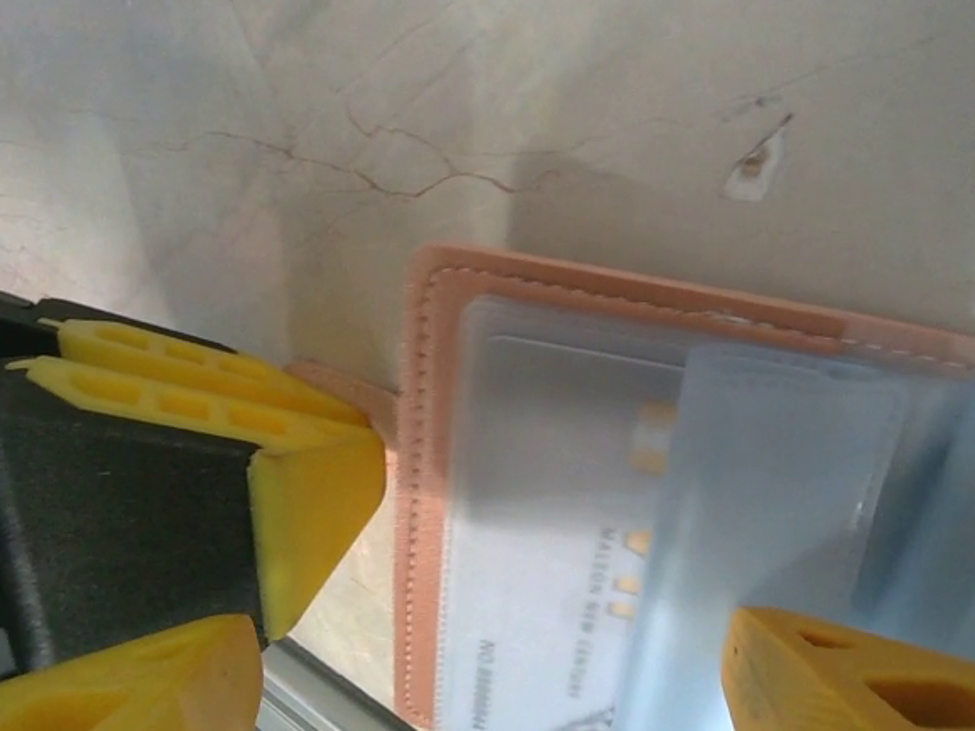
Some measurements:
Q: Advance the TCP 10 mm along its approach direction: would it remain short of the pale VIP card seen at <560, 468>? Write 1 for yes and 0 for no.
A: 1
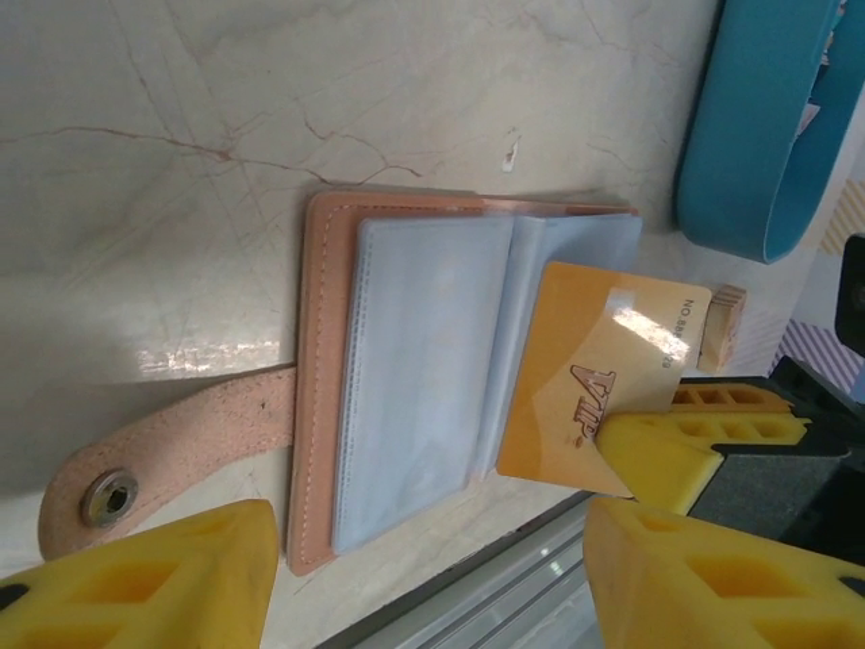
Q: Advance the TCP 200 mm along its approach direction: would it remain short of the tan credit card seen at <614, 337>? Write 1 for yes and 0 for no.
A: 0
